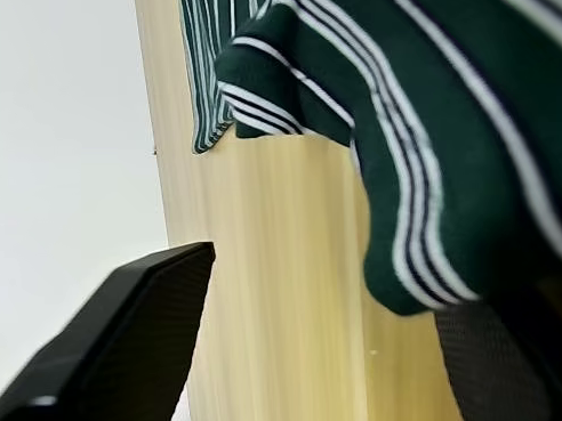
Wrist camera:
### Find the distance between the spot at pixel (524, 3) and the camera. Measure in centimetres. Roughly is fine.
6cm

### Tell me the distance from the viewpoint to the spot at pixel (205, 142). Measure in centimetres. Roughly is fine.
31cm

### distance from camera to the spot at pixel (436, 268)? Measure in centimetres. Roughly is fine.
7cm

### Where along the depth axis is the spot at pixel (101, 308), counting from the camera? Measure in centimetres. Roughly is fine.
6cm

